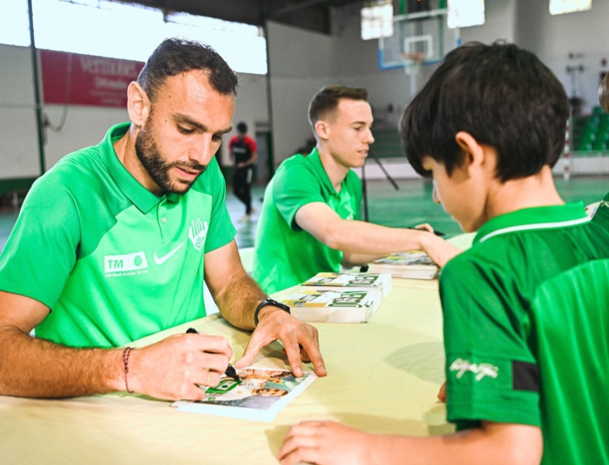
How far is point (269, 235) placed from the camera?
8.63 feet

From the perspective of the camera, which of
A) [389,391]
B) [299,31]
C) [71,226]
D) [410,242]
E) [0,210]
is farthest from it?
[299,31]

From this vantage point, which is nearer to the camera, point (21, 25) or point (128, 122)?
point (128, 122)

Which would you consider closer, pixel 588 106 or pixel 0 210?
pixel 0 210

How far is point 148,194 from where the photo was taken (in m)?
1.53

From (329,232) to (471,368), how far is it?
1566 mm

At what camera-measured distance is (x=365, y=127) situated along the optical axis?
2803mm

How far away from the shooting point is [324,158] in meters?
2.76

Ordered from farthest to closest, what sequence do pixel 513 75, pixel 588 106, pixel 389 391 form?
pixel 588 106 → pixel 389 391 → pixel 513 75

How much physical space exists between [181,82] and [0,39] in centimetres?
1219

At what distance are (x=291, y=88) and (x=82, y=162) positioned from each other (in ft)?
60.6

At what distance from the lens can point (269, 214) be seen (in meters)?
2.63

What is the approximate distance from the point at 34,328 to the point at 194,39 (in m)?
0.87

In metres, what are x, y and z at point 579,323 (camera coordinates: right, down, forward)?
(0.35, 0.11, 0.73)

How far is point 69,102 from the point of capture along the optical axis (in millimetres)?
13227

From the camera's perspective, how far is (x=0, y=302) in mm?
1184

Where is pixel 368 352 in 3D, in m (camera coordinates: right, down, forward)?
(0.15, 0.28, 1.34)

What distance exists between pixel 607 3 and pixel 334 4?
875cm

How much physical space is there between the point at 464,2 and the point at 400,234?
17.7 metres

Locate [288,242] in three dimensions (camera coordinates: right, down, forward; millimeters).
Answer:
(-70, 47, 2605)

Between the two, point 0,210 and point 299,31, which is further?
point 299,31

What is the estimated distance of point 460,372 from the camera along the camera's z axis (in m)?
0.69

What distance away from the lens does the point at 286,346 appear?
1267mm
